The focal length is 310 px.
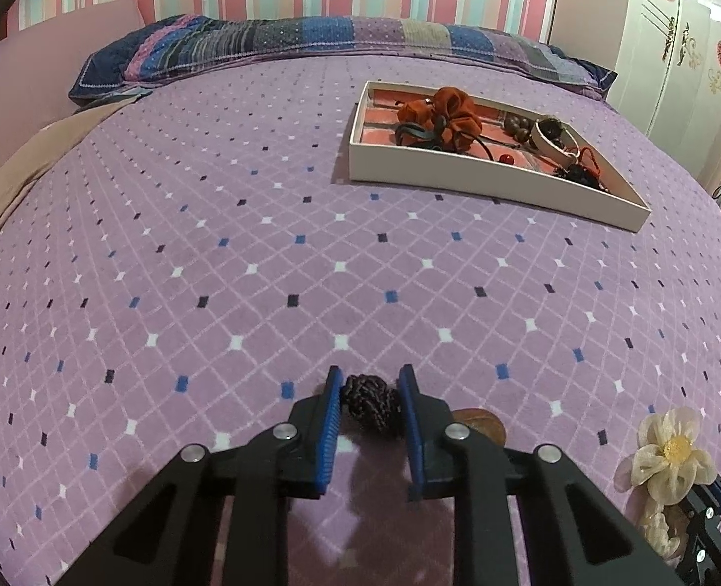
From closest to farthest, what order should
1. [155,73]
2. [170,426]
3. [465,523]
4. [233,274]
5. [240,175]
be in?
1. [465,523]
2. [170,426]
3. [233,274]
4. [240,175]
5. [155,73]

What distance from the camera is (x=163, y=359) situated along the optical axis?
0.14 meters

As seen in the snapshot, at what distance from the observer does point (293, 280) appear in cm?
17.5

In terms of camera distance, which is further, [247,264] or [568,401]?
[247,264]

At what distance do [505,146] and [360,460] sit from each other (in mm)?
374

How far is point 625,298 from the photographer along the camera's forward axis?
172 mm

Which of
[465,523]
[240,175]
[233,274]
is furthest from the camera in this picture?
[240,175]

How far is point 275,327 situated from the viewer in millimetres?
154

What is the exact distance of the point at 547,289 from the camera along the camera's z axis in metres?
0.18

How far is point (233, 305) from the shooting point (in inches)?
6.34

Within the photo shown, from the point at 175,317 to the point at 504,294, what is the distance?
19.5 centimetres

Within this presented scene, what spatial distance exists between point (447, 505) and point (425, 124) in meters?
0.32

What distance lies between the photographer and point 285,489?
0.202ft

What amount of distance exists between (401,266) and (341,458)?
4.54 inches

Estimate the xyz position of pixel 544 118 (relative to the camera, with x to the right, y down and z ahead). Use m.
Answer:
(0.241, -0.231, 0.302)

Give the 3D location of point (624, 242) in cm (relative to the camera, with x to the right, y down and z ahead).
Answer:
(26.7, -5.1, 22.3)

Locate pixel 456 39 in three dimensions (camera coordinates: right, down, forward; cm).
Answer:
(31.8, -86.6, 74.3)

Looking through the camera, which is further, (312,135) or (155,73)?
(155,73)

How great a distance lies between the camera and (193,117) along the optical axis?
1.283ft

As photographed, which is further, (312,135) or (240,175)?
(312,135)

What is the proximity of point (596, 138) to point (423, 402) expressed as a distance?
2.223ft

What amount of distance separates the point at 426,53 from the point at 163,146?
87.2 cm

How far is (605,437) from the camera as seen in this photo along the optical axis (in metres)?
0.11
